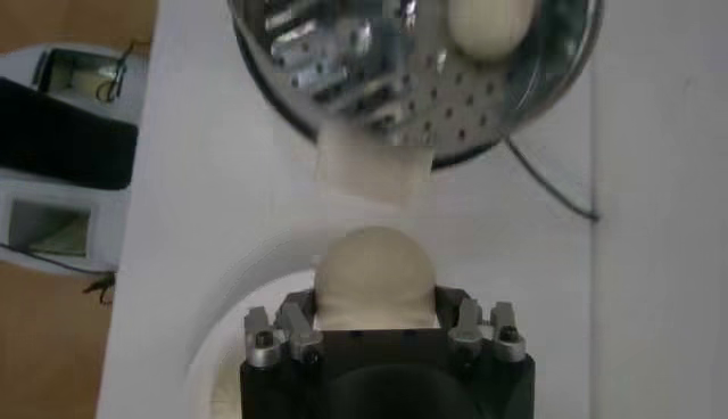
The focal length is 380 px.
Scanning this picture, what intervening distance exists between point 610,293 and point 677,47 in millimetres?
303

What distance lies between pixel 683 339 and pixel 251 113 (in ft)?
1.773

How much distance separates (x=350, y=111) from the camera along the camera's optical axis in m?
0.329

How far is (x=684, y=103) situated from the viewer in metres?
0.413

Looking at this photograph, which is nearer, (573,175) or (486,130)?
(486,130)

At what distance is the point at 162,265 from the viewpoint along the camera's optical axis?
43.3cm

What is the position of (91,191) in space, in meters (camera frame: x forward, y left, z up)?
(0.890, 0.659, 0.058)

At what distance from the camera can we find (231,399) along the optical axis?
0.416 meters

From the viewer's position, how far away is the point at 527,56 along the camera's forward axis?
13.65 inches

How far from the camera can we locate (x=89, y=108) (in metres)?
0.943

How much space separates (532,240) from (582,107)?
21.0 cm

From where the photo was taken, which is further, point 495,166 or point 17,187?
point 17,187

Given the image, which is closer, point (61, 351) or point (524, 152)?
point (524, 152)

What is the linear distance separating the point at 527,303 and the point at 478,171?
0.609 feet

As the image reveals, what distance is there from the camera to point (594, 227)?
20.26 inches

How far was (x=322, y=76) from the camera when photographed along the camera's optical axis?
0.328 meters

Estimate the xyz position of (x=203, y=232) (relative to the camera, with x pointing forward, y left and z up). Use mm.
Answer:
(444, 194, -20)
